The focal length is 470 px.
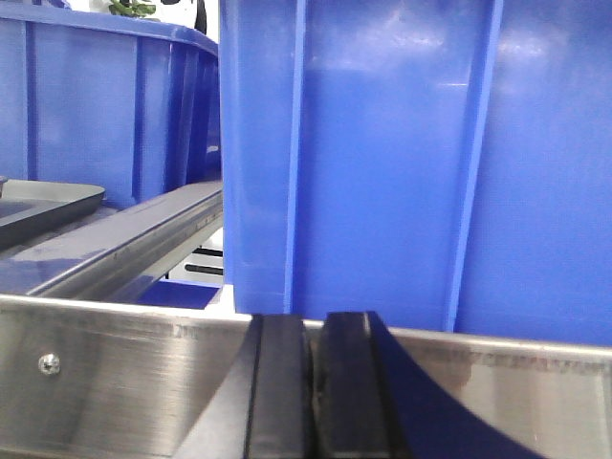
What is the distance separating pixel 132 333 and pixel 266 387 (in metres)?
0.14

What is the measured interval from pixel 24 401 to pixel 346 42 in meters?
0.20

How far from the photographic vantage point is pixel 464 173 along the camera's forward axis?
0.19 m

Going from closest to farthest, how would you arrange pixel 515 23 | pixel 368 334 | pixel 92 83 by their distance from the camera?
1. pixel 368 334
2. pixel 515 23
3. pixel 92 83

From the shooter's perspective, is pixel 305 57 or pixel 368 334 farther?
pixel 305 57

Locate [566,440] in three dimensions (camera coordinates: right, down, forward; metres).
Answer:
(0.104, 0.091, 0.190)

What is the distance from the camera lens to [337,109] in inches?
7.62

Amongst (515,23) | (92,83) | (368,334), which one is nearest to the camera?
(368,334)

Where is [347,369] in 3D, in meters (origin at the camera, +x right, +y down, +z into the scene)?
(0.008, 0.029, 0.089)

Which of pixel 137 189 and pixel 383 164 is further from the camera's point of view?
pixel 137 189

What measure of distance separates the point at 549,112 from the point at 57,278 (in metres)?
0.23

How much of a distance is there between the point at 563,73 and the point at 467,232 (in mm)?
72

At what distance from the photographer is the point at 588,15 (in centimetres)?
17.7

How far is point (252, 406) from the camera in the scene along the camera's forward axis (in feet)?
0.27

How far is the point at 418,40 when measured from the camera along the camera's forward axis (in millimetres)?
181

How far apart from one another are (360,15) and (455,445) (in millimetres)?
159

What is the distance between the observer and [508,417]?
0.20 meters

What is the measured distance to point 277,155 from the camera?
20.3 centimetres

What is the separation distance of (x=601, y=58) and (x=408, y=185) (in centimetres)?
8.6

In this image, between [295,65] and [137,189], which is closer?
[295,65]

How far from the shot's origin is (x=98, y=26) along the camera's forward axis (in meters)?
0.42

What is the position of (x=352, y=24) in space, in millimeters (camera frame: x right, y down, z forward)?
(18, -73, 184)

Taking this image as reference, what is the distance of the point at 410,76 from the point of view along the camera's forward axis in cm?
18.4
